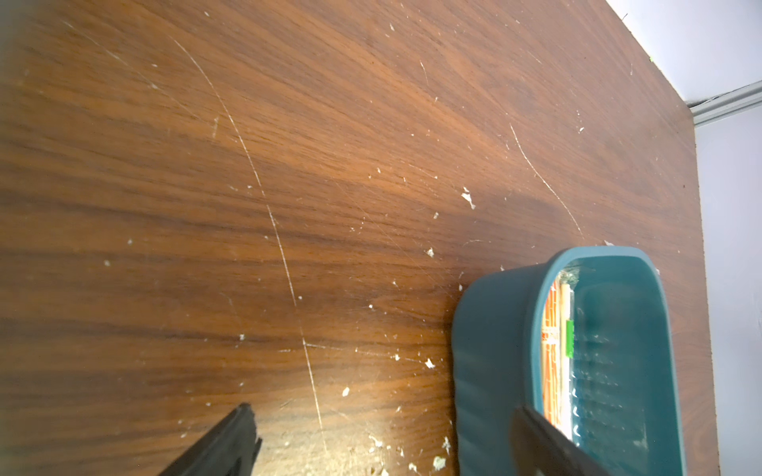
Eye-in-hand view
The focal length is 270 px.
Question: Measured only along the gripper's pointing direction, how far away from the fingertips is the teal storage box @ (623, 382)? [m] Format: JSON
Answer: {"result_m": 0.085}

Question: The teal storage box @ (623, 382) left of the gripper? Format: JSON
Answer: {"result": false}

